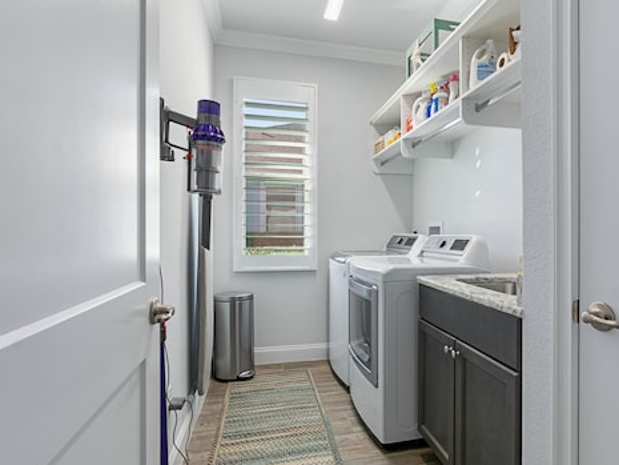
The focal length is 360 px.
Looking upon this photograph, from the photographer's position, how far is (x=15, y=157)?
505 millimetres

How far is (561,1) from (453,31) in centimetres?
117

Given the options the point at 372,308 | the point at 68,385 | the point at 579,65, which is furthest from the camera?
the point at 372,308

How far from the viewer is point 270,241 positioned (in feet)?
10.7

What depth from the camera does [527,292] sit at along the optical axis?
1.03m

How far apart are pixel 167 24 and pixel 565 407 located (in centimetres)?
207

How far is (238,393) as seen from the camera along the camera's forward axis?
267 cm

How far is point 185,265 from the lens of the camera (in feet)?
7.14

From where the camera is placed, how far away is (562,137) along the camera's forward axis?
895 millimetres

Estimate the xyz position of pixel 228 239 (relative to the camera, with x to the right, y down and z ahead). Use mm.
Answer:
(-676, 58, 3237)

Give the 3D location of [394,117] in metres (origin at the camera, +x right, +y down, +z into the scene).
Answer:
(0.78, -1.03, 3.18)

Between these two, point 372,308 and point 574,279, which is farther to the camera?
point 372,308

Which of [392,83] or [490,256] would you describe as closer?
[490,256]

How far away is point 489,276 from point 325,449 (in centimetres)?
125

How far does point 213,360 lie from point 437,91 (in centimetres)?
253

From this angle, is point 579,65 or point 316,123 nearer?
point 579,65

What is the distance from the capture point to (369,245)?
11.1ft

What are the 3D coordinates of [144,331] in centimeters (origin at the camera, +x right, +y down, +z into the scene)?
(-38, 23, 92)

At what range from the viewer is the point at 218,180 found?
155 cm

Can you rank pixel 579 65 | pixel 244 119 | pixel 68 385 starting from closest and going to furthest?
pixel 68 385 < pixel 579 65 < pixel 244 119

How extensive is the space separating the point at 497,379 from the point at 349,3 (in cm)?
261

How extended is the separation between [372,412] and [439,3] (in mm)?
2775

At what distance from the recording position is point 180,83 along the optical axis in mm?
1954
